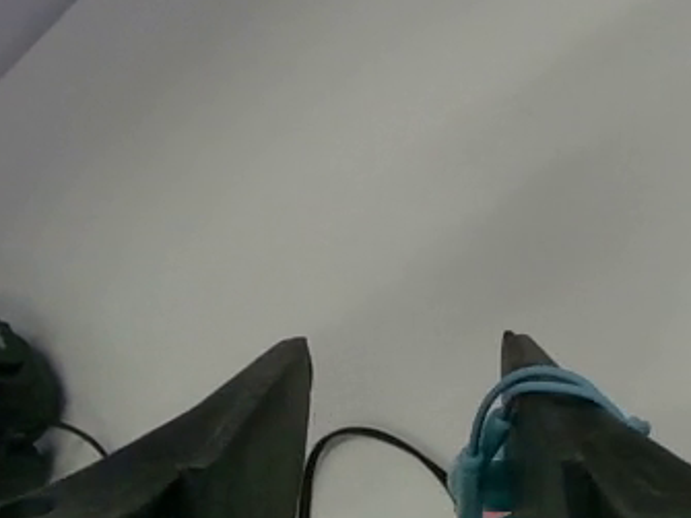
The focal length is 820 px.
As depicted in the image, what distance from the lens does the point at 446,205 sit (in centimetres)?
35.1

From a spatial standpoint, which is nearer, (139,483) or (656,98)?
(139,483)

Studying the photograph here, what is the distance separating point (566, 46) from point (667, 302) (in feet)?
0.371

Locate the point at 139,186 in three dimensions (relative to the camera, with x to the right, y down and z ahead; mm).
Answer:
(-123, -44, 506)

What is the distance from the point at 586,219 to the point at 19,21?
473 millimetres

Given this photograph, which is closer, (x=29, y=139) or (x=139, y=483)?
(x=139, y=483)

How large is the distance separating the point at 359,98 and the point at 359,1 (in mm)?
51

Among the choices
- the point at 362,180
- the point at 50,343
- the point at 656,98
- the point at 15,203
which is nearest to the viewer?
the point at 656,98

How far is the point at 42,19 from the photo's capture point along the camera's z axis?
0.611 meters

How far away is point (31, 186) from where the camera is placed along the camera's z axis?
59.5cm

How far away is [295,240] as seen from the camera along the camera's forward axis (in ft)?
1.344

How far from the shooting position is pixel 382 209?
37.4 cm

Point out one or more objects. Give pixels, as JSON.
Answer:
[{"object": "thin light blue cable", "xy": [545, 372]}]

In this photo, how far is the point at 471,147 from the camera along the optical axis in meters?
0.347

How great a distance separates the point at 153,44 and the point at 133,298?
0.522 feet

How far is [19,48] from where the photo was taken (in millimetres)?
632

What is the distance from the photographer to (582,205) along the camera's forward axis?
307 millimetres

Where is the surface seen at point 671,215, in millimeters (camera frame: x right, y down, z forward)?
(117, -16, 282)
